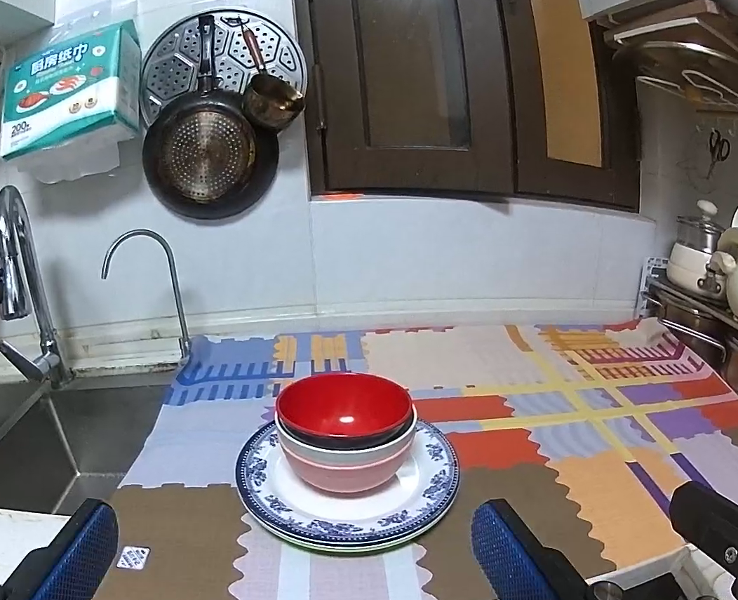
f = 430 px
Q: what depth is the spot at (433, 231) at
(in cm) Number only.
A: 76.5
Q: From where the camera stands, is the spot at (587, 237) or the spot at (193, 184) closer?
A: spot at (193, 184)
Q: For this image, determine the depth of the spot at (560, 252). (in cm) Number only.
A: 80.9
Q: Camera distance of the spot at (8, 228), in cm? Number only.
A: 41.2
